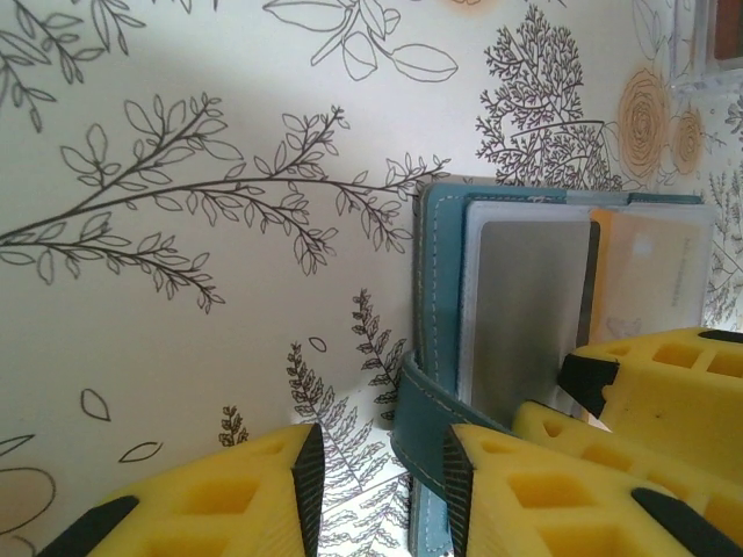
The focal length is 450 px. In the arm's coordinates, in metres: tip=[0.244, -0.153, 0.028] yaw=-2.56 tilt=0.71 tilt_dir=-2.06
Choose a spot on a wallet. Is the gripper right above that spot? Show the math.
Wallet: at (430, 405)
Going straight down, the gripper lands at: (342, 418)
Gap right in the image: about 0.015 m
Gap up in the image: about 0.005 m
Image right, in the arm's axes = (cos(yaw), sin(yaw)) = (cos(-2.56), sin(-2.56)) = (-0.836, -0.549)
Image up, in the arm's axes = (-sin(yaw), cos(yaw)) = (0.549, -0.836)
Move = gap right * image right + gap up * image up = 0.015 * (-0.836, -0.549) + 0.005 * (0.549, -0.836) = (-0.010, -0.012) m
New position = tip + move = (0.244, -0.153) + (-0.010, -0.012) = (0.234, -0.165) m
Length of the move = sqrt((-0.010)^2 + (-0.012)^2) = 0.016 m
Lined up (within 0.02 m)? 0.016 < 0.02, so yes
